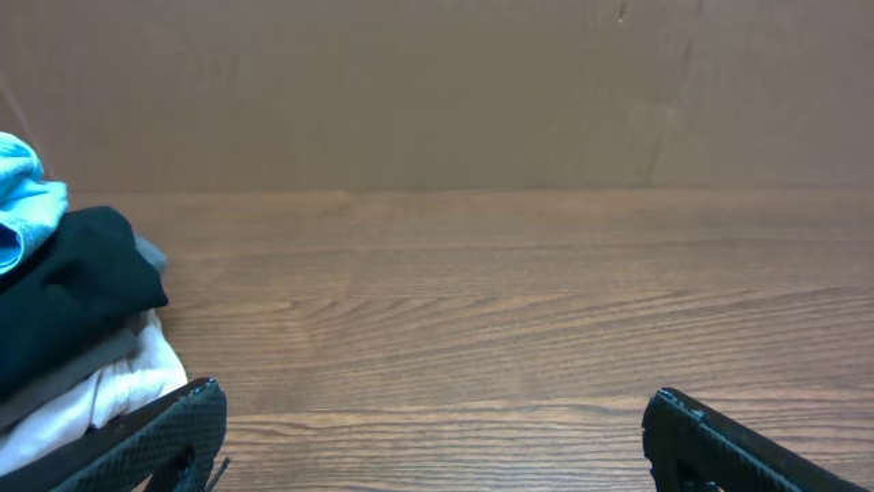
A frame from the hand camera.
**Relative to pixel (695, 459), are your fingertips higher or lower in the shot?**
Higher

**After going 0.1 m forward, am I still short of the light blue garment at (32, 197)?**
Yes

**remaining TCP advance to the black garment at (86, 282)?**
13.7 cm

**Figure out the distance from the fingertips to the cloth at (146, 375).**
27.2 cm

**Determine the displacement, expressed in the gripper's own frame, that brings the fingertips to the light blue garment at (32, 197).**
Left: 27.4 cm, down: 2.8 cm, forward: 21.0 cm

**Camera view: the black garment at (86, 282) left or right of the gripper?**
Left

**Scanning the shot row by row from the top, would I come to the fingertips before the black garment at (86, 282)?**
No

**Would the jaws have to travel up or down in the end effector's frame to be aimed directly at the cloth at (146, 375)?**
Down

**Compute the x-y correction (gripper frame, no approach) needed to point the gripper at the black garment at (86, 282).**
Left: 19.3 cm, down: 5.1 cm

